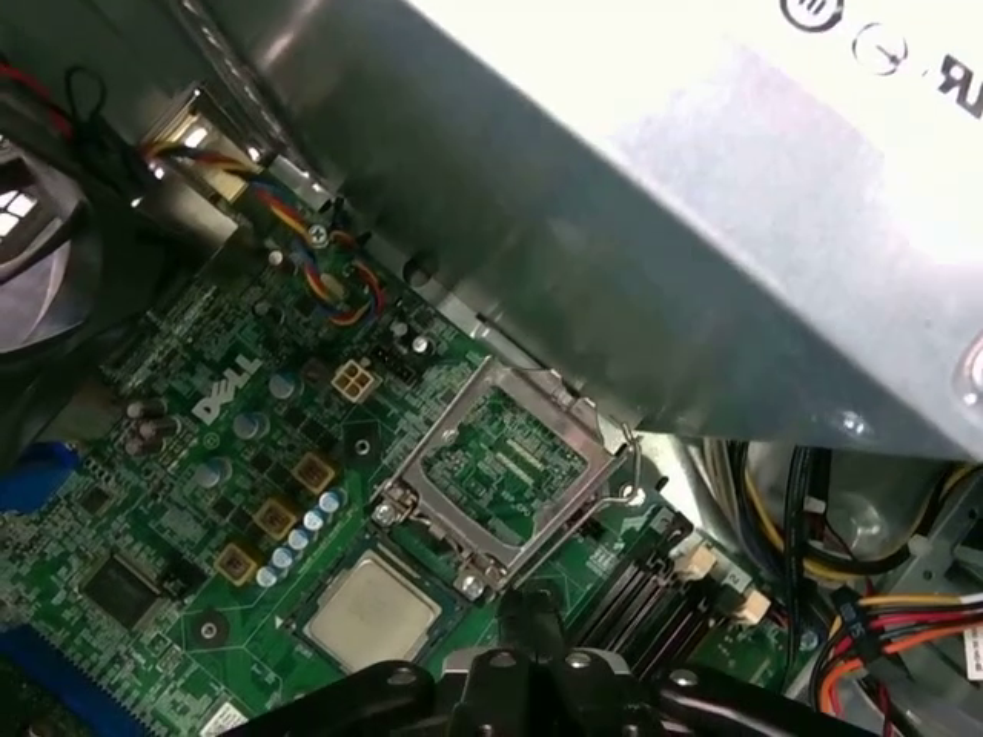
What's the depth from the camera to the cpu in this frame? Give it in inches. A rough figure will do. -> 7 inches
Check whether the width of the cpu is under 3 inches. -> yes
